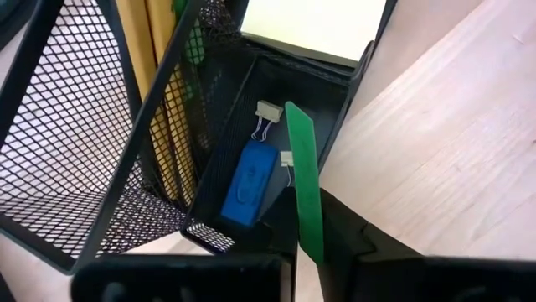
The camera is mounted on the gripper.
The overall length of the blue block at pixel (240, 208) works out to two inches.
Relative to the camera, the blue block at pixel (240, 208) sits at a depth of six inches.
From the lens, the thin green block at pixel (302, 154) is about three inches away.
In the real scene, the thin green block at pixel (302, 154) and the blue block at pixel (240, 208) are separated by four inches, point to point.
